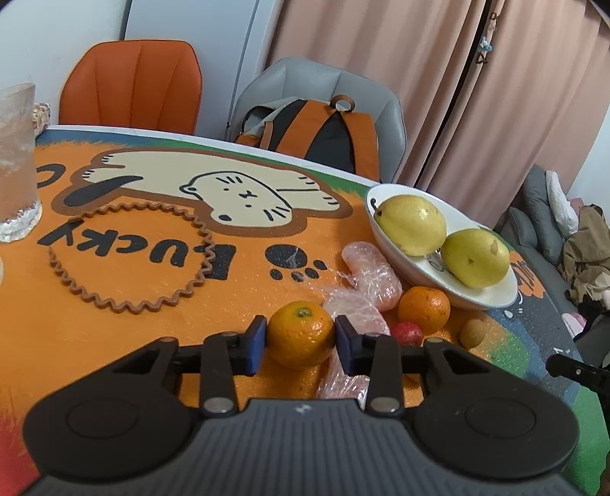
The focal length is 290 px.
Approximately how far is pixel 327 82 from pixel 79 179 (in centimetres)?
70.7

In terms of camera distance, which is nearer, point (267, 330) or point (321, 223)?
point (267, 330)

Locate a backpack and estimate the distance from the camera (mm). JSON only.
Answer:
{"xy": [317, 130], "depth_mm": 629}

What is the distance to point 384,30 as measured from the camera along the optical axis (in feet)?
3.342

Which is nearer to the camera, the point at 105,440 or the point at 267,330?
the point at 105,440

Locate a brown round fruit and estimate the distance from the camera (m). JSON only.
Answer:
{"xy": [472, 333], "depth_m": 0.205}

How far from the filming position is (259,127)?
0.622 metres

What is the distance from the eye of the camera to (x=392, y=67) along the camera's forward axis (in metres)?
1.147

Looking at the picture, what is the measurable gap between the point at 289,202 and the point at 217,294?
0.513ft

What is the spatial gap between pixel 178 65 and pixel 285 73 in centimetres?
35.2

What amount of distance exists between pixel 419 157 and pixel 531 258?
1.001 metres

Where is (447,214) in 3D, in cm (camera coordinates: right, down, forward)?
(19.9, -5.5, 35.1)

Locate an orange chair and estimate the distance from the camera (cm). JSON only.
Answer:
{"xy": [134, 84], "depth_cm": 67.3}

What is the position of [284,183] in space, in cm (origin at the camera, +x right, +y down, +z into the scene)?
(-2.2, -8.7, 34.5)

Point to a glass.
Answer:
(15, 160)

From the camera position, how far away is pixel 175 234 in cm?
22.3

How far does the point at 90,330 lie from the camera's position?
13.5 centimetres

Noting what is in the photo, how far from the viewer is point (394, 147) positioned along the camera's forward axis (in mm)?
687

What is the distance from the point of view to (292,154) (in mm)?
598

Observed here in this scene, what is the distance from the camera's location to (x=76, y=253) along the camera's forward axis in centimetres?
17.1

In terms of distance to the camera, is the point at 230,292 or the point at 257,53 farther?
the point at 257,53

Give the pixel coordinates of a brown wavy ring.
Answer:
(130, 260)

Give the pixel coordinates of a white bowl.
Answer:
(492,301)
